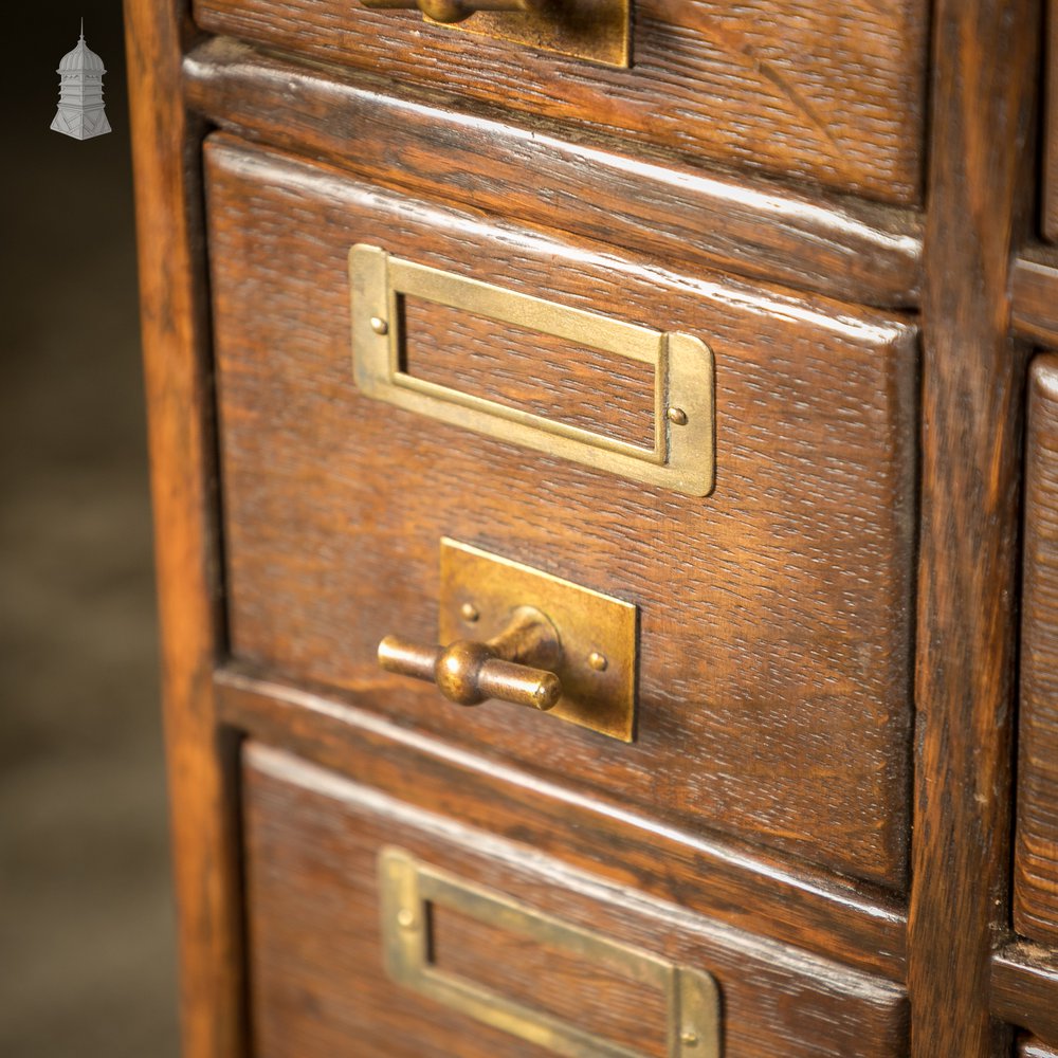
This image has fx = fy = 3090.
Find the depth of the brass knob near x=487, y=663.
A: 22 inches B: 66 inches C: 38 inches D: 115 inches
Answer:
A
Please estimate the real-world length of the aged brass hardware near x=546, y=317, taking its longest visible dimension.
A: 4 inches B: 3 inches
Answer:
B
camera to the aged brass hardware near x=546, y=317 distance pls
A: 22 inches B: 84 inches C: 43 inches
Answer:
A
